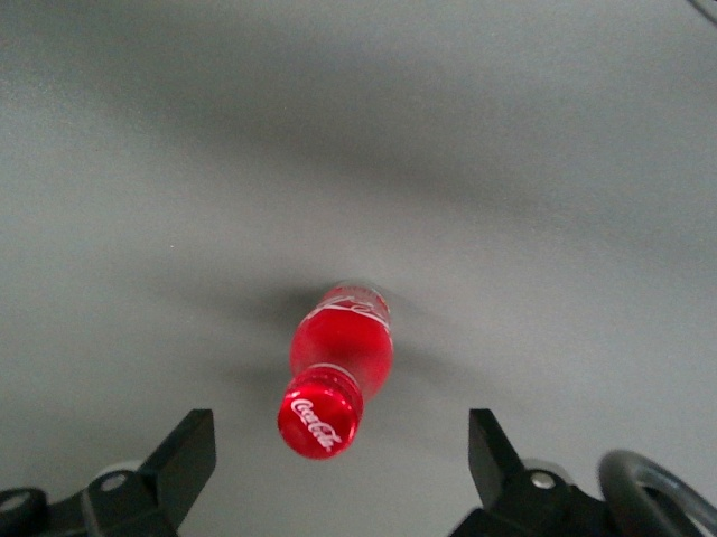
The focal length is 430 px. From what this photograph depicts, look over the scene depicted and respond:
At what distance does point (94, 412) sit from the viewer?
13.00 inches

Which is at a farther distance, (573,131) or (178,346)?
(178,346)

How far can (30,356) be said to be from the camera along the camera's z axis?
32.8 cm

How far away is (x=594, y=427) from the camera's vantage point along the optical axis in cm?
31.9

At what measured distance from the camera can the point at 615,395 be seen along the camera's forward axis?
1.039ft

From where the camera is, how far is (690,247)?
1.002ft

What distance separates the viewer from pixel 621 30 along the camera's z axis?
0.294 meters

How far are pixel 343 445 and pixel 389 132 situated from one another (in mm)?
229

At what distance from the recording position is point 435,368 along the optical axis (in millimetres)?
319

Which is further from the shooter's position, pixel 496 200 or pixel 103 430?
pixel 103 430

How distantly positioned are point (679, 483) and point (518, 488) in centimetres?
30.9

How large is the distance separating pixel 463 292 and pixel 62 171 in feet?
1.006

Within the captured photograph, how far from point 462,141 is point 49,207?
0.305 m

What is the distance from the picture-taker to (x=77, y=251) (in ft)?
1.047

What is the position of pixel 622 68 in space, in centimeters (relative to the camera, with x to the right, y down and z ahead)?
(17.9, -13.9, 29.6)

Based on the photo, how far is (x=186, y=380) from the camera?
0.326 metres

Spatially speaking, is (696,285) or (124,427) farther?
(124,427)

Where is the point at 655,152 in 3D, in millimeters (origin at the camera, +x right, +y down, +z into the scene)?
(205, -82, 300)

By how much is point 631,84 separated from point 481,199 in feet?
0.426

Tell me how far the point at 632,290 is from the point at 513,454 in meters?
0.256

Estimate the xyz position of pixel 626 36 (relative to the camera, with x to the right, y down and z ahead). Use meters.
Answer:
(0.181, -0.161, 0.294)
